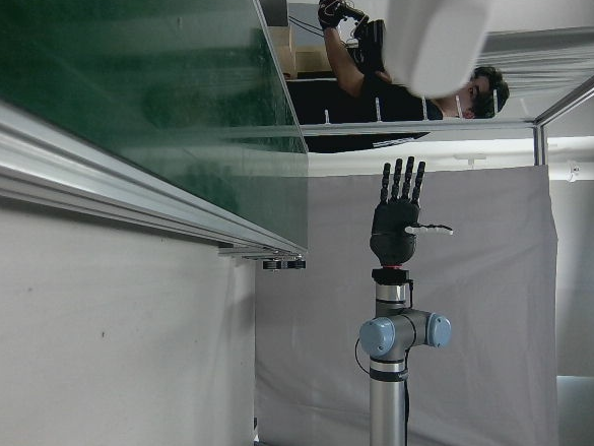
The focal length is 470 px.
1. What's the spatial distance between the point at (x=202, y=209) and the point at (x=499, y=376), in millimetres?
Approximately 1391 millimetres.
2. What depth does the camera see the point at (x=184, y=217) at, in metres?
It's about 0.309 metres away.
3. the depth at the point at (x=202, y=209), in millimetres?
It's 345 millimetres away.
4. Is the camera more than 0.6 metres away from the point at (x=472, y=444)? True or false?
true
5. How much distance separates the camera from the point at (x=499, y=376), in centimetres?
The camera is 145.1 centimetres from the point at (x=499, y=376).
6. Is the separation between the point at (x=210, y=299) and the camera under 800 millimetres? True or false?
false
